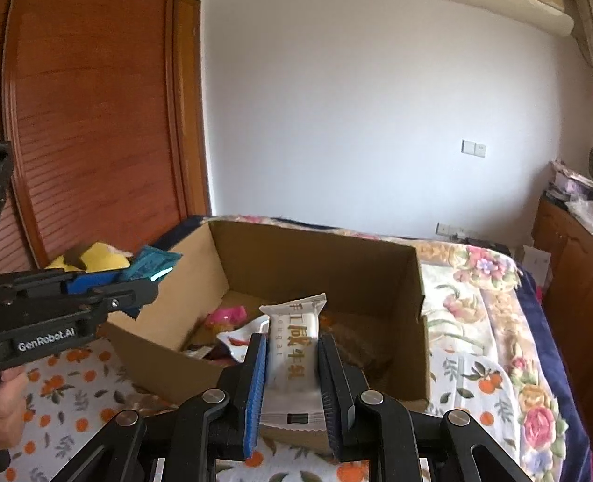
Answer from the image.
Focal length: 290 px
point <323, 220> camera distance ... 212.2 cm.
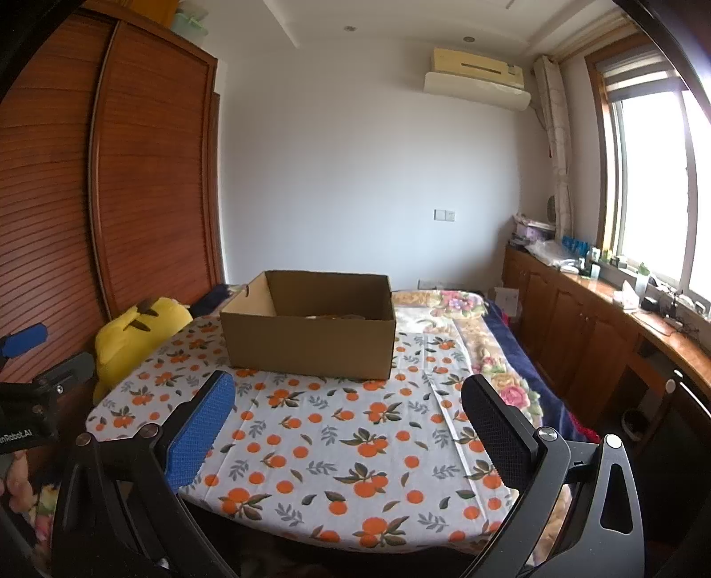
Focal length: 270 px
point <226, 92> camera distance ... 179.6 cm.
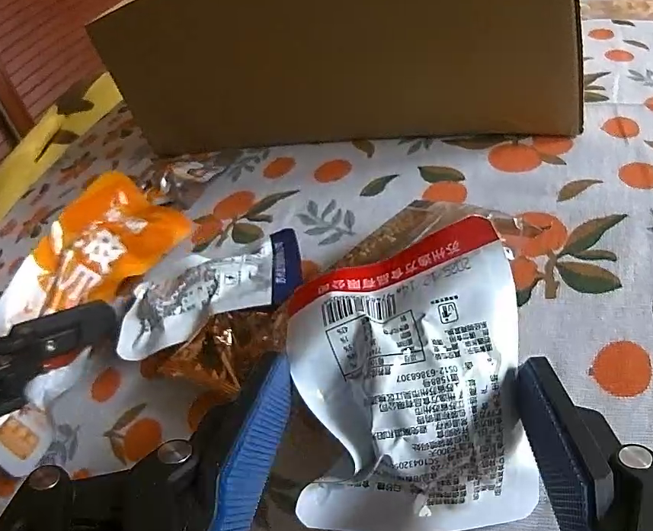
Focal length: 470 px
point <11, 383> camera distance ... 14.0 cm.
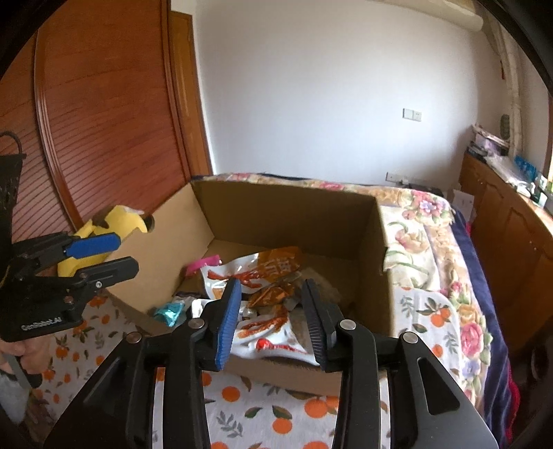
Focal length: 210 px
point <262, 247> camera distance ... 38.0 cm.
